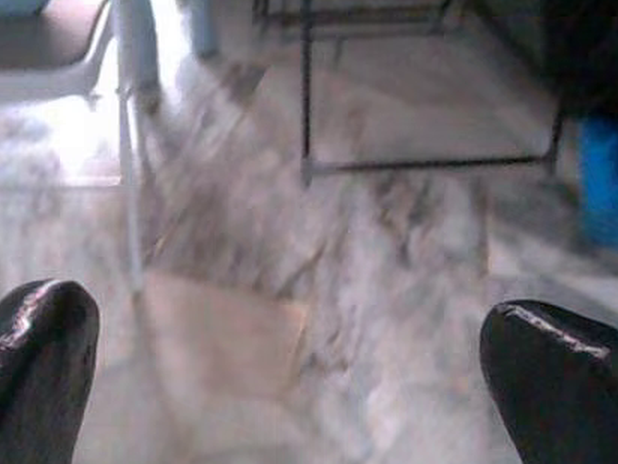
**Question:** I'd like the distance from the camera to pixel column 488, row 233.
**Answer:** The camera is 121.6 centimeters from pixel column 488, row 233.

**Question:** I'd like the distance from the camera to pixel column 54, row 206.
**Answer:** The camera is 116.8 centimeters from pixel column 54, row 206.

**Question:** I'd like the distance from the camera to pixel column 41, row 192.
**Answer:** The camera is 119.7 centimeters from pixel column 41, row 192.

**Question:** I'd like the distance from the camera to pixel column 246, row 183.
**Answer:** The camera is 127.2 centimeters from pixel column 246, row 183.

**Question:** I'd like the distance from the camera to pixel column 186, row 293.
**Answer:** The camera is 103.1 centimeters from pixel column 186, row 293.

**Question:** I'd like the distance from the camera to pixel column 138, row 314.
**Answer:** The camera is 98.6 centimeters from pixel column 138, row 314.

